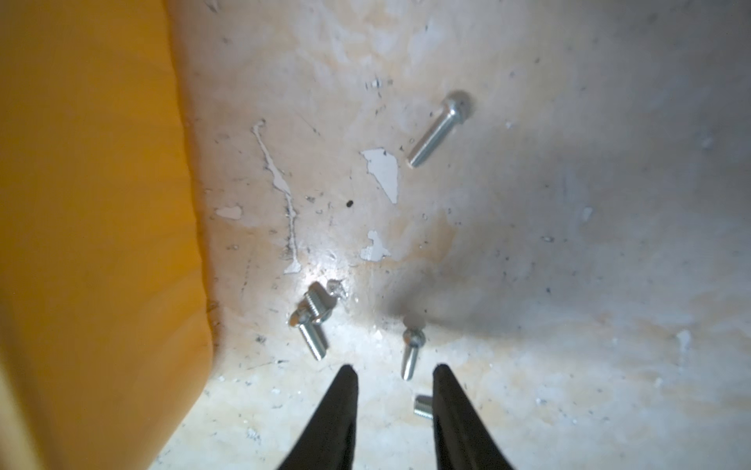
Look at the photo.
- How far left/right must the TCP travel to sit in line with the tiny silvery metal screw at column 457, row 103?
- Right 0.9 in.
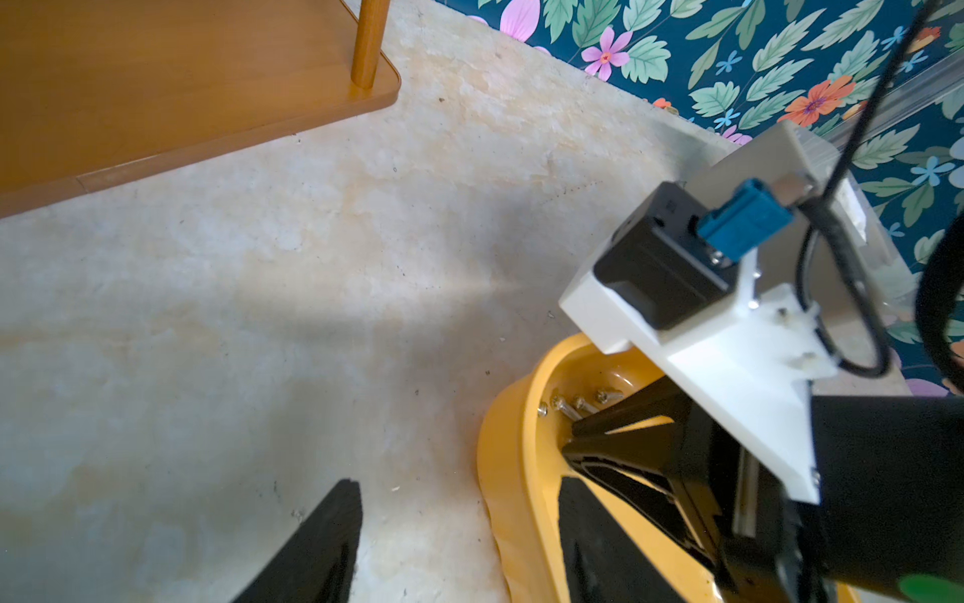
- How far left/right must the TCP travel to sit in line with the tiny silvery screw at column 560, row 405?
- Right 2.0 in.
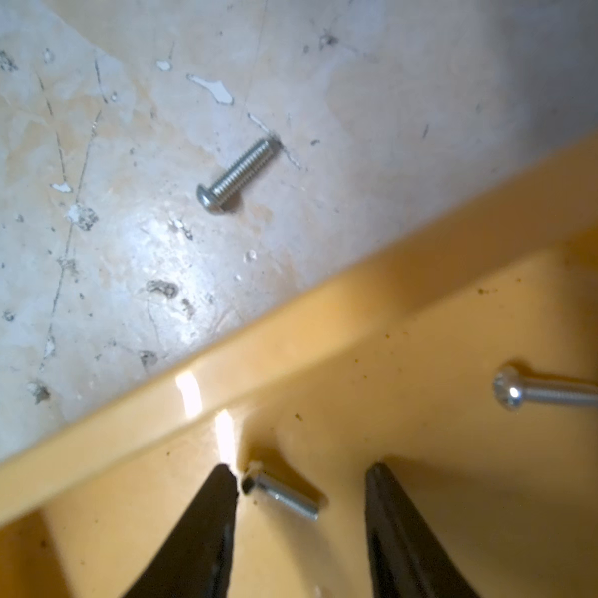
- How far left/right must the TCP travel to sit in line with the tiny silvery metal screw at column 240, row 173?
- Left 0.6 in.
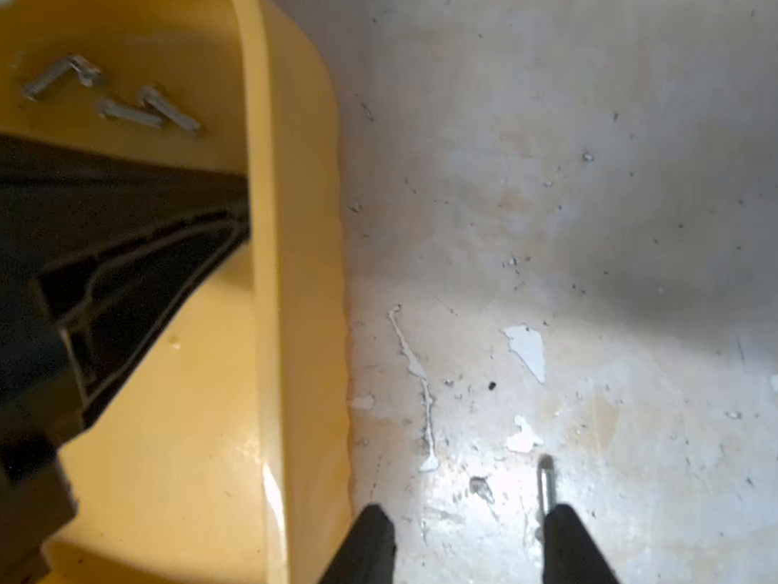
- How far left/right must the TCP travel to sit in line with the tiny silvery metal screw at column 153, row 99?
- Left 4.3 in.
